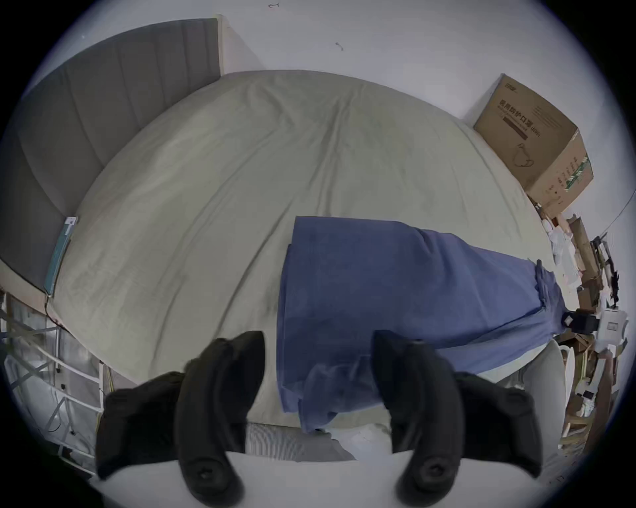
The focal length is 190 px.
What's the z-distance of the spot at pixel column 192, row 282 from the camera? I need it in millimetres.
roughly 149 mm
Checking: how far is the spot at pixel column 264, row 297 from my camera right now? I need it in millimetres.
roughly 154 mm
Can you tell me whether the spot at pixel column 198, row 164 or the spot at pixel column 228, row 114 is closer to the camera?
the spot at pixel column 198, row 164
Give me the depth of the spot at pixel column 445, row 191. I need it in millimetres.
roughly 267 mm
